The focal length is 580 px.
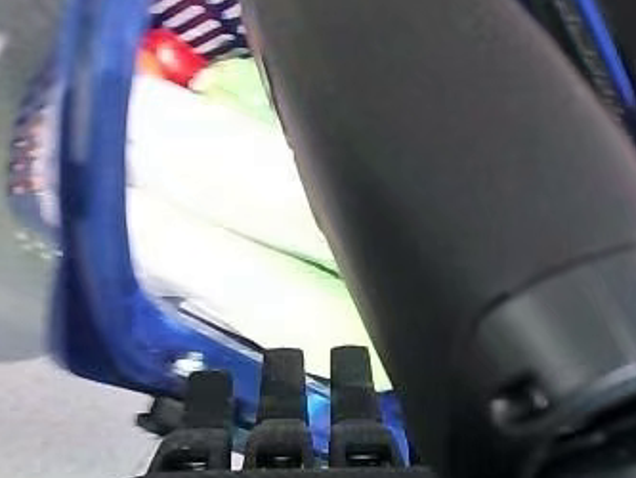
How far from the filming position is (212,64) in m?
0.456

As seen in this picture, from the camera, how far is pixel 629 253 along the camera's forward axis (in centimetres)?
5.4

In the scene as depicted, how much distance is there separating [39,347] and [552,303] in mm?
505

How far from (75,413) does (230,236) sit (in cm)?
24.0

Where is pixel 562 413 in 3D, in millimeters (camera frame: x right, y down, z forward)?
(22, 16, 50)

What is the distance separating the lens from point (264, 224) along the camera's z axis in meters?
0.406

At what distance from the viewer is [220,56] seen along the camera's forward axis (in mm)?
460

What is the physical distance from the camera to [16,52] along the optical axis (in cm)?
46.3

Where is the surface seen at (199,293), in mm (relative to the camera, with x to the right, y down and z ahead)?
(-82, 38, 401)

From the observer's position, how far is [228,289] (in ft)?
1.334

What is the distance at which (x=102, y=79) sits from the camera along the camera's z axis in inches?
6.83

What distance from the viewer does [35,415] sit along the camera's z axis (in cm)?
48.1

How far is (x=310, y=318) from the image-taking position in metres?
0.429

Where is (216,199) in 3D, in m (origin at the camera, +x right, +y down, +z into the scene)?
(-0.067, -0.025, 0.391)

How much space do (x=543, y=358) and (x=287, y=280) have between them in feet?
1.219
